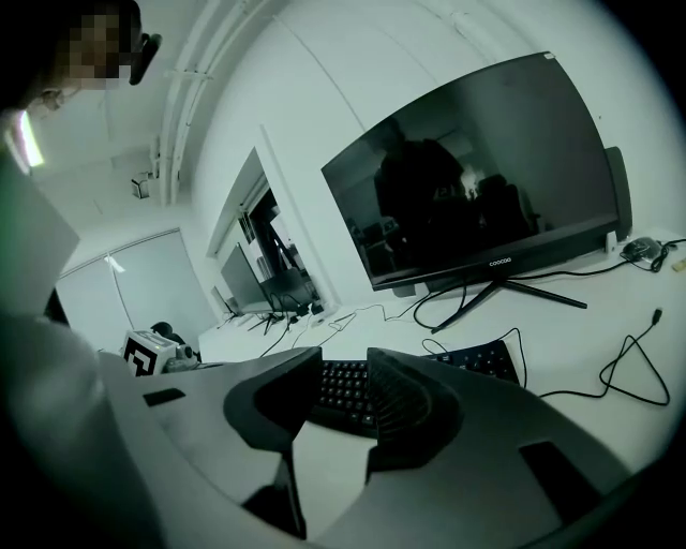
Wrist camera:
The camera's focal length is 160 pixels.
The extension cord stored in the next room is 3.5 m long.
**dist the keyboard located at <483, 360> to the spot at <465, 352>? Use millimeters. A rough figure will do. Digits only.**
33

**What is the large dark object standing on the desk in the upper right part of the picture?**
It is a computer monitor with a dark screen.

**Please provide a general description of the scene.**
The photograph shows a white-walled room with computer equipment and loose cables on white desks, seen through a wide-angle lens. The dark jaws of a gripper occupy the lower centre, and a person whose face has been pixelated is partly visible at the upper left.

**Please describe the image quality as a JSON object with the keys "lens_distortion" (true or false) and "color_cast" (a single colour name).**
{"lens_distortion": true, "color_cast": "green"}

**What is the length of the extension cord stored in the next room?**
3.5 m

